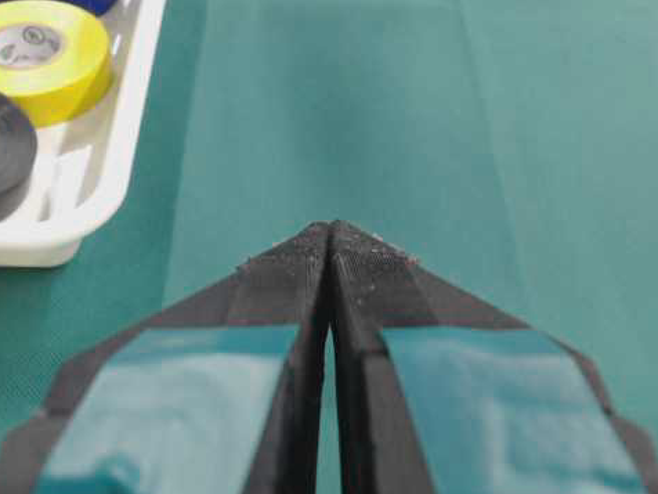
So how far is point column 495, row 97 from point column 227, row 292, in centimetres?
About 34.7 centimetres.
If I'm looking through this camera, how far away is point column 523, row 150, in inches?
Looks like 16.2 inches.
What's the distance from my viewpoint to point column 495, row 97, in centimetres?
Roughly 43.9 centimetres.
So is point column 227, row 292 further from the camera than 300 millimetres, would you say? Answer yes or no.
no
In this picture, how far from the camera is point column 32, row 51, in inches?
I'd say 16.0 inches.
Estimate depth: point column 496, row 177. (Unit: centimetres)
Depth: 39.5 centimetres.
